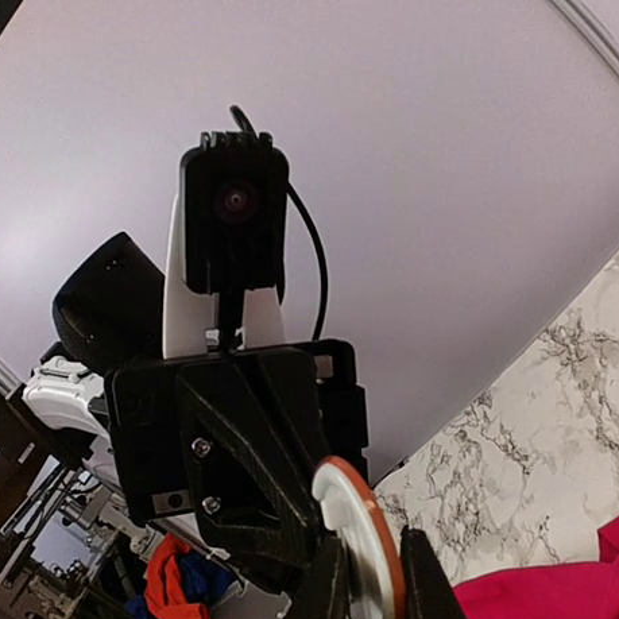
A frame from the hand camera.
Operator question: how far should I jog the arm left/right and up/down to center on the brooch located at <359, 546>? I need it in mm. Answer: left: 2 mm / up: 14 mm
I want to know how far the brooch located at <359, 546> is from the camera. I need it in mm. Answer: 81 mm
